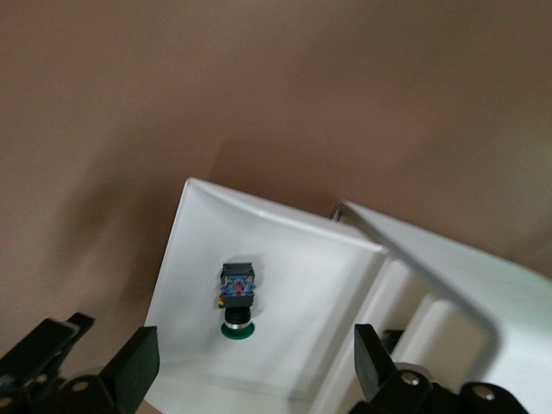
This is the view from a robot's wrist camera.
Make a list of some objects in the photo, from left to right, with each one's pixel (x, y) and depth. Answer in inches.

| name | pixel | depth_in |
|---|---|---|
| white plastic tray | [315, 274] | 15.4 |
| white plastic container | [465, 313] | 8.3 |
| white plastic tray | [483, 316] | 7.7 |

